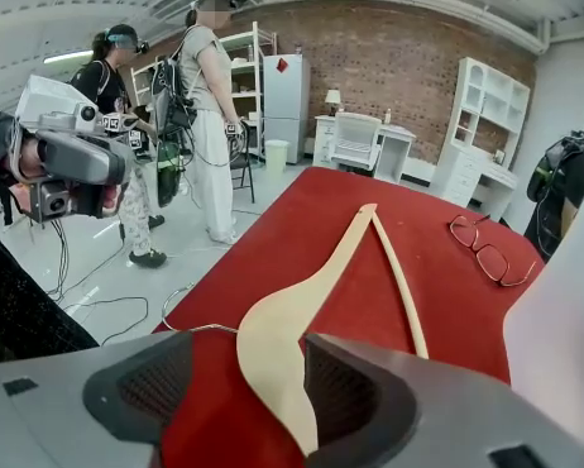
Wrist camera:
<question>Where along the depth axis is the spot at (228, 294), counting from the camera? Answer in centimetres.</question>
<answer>17.8</answer>
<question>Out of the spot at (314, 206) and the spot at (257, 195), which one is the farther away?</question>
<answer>spot at (257, 195)</answer>
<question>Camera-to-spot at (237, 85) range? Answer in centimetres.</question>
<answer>283.9</answer>
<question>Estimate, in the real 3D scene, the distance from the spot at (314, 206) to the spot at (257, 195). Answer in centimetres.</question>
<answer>190.0</answer>
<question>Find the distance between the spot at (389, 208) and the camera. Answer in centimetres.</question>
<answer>34.4</answer>
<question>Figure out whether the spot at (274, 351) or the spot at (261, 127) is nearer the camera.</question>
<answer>spot at (274, 351)</answer>
